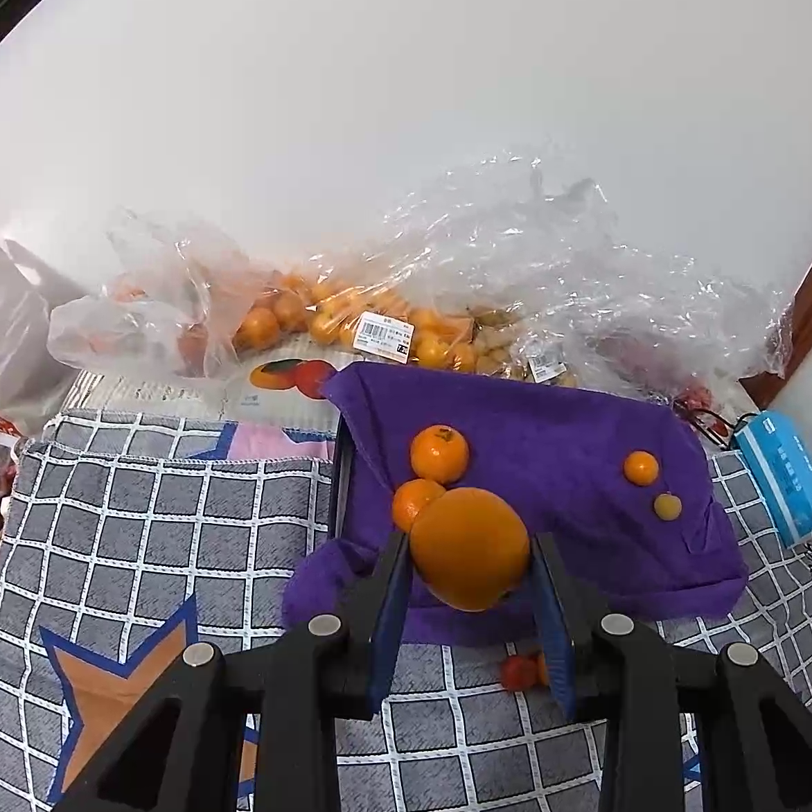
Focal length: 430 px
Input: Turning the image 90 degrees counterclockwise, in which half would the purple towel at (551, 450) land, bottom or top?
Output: top
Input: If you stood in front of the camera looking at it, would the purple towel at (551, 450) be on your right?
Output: no
